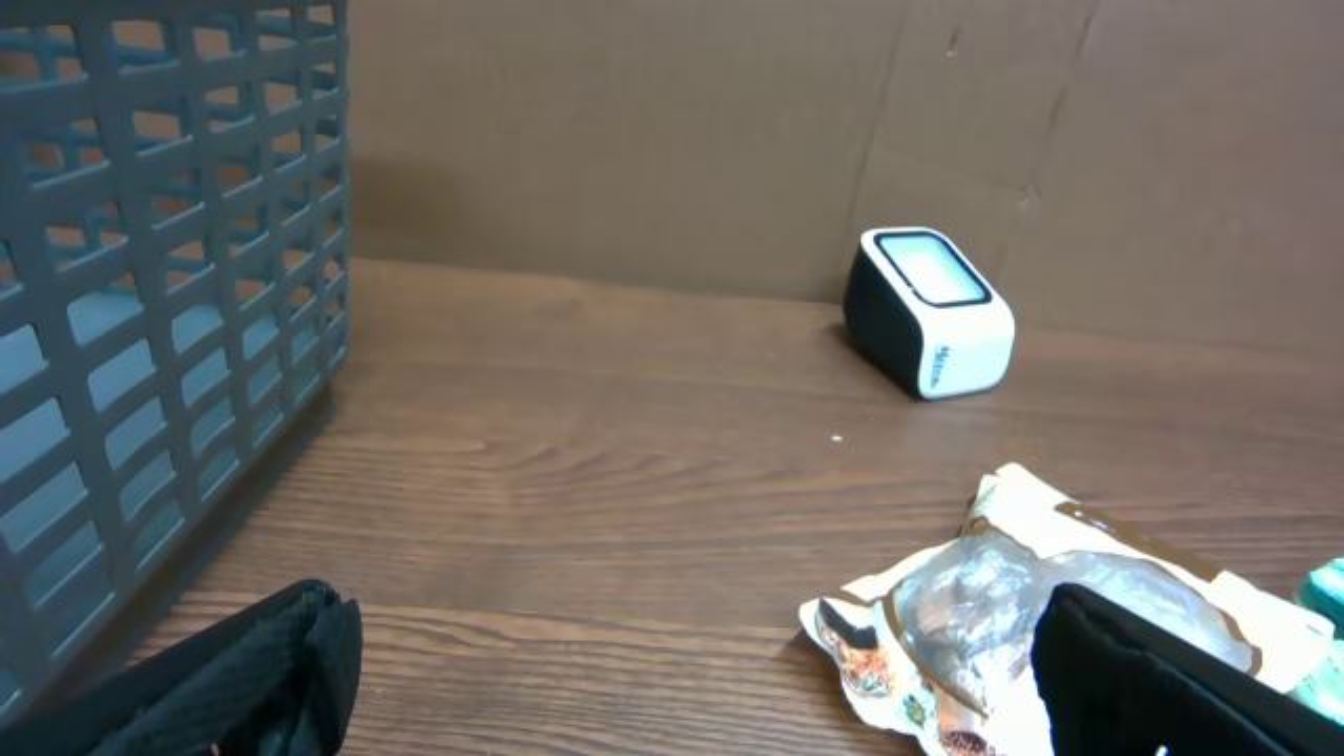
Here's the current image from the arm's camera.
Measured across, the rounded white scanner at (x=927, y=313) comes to 14.1 cm.
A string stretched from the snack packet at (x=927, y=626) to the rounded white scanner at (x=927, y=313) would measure 25.0 cm.
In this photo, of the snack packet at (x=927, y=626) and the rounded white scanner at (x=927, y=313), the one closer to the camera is the snack packet.
